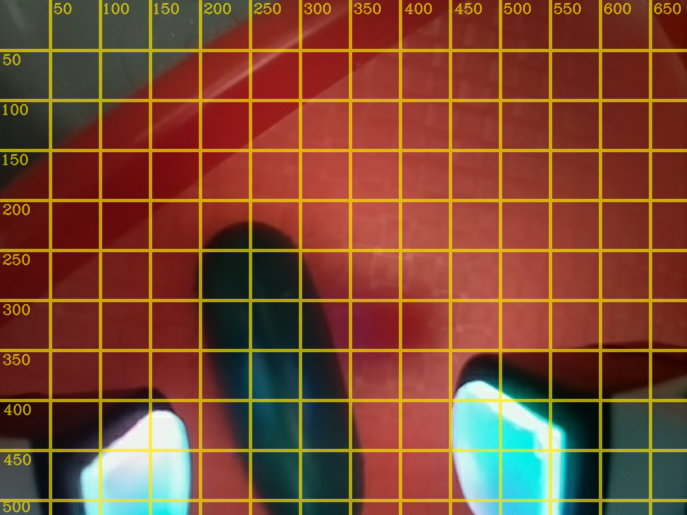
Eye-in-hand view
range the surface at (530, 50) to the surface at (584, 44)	2 centimetres.
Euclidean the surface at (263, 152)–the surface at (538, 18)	9 centimetres.
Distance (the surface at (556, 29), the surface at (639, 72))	4 centimetres.
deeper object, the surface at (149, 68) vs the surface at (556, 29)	The surface at (556, 29).
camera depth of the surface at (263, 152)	9 centimetres.
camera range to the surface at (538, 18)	11 centimetres.
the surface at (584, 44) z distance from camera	11 centimetres.
